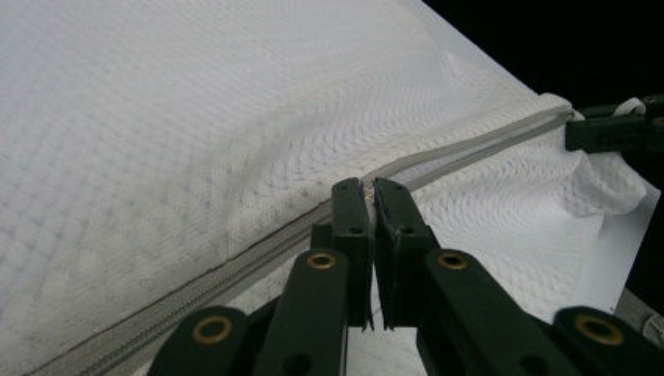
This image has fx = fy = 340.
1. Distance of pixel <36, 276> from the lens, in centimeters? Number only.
8.6
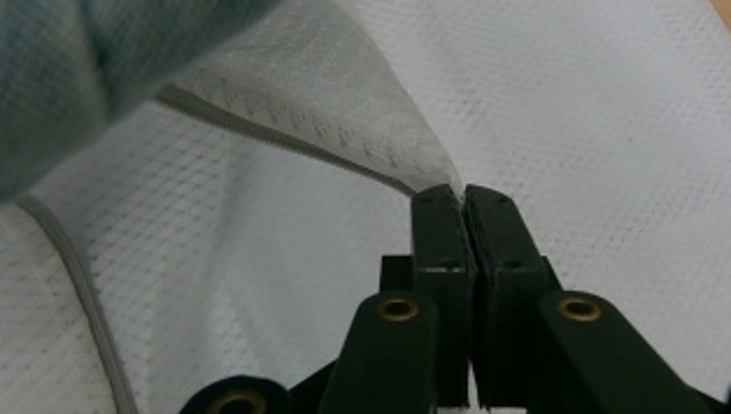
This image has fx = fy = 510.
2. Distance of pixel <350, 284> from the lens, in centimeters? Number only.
22.8
